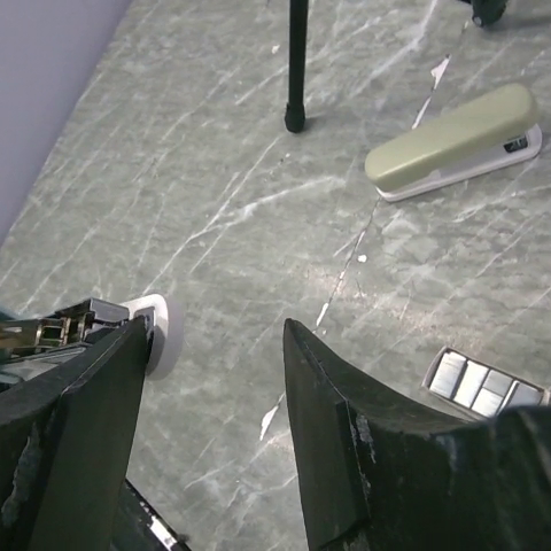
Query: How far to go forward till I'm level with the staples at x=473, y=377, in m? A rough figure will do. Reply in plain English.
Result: In the gripper's forward direction, the gap from the tips to the staples at x=473, y=377 measures 0.04 meters.
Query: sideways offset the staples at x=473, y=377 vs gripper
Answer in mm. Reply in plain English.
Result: The TCP must translate sideways to align with the staples at x=473, y=377, by 150 millimeters to the right.
